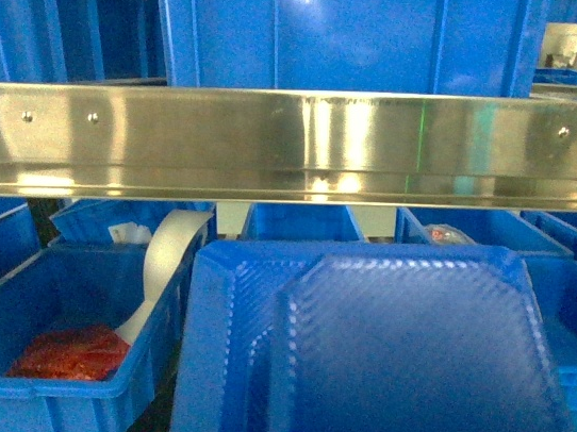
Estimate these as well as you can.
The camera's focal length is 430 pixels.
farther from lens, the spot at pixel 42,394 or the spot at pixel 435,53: The spot at pixel 42,394
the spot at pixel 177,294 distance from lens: 35.2in
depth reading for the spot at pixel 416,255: 3.0in
